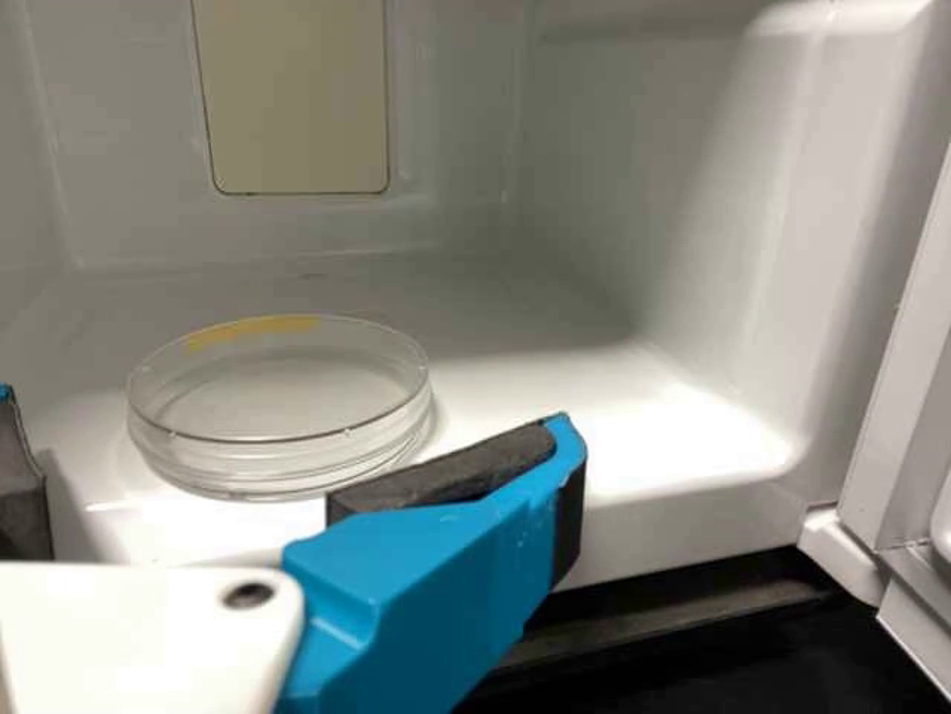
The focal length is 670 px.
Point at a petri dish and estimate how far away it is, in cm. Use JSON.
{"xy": [269, 408], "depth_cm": 23.9}
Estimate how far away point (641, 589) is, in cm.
22.8
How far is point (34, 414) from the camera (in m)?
0.24
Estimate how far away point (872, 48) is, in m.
0.18
